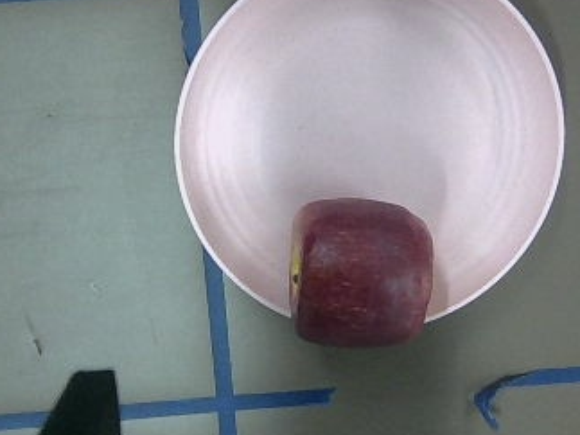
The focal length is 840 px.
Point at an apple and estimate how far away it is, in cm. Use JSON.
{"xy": [360, 252], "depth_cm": 38.6}
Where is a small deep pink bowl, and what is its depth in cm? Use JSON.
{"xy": [372, 72], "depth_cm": 44.3}
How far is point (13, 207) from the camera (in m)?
0.457
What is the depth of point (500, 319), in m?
0.482
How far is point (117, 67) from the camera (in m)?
0.441
